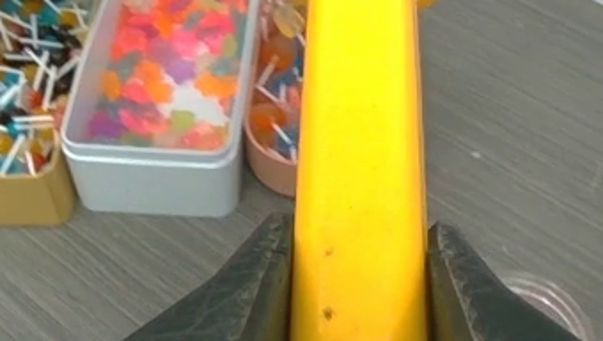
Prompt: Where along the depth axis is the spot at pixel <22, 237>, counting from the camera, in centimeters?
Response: Its depth is about 48.0 cm.

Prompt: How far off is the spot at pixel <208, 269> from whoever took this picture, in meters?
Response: It's about 0.468 m away.

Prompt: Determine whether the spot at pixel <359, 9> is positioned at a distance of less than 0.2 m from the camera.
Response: yes

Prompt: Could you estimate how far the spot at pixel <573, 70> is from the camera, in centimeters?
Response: Estimated at 57.6 cm.

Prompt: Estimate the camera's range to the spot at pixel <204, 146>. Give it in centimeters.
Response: The camera is 49.9 cm from the spot at pixel <204, 146>.

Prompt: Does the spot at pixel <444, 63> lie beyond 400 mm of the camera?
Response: yes

